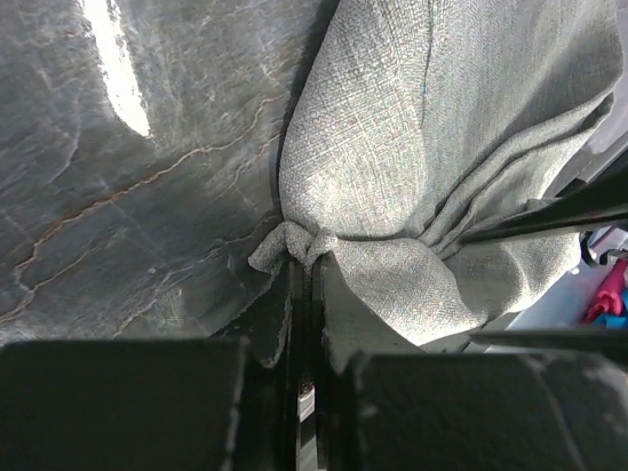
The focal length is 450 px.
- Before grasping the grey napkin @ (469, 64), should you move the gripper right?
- yes
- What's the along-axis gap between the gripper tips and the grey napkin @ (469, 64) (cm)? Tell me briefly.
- 7.6 cm in the pointing direction.
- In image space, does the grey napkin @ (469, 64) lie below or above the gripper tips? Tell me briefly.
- The grey napkin @ (469, 64) appears above the gripper tips in the picture.
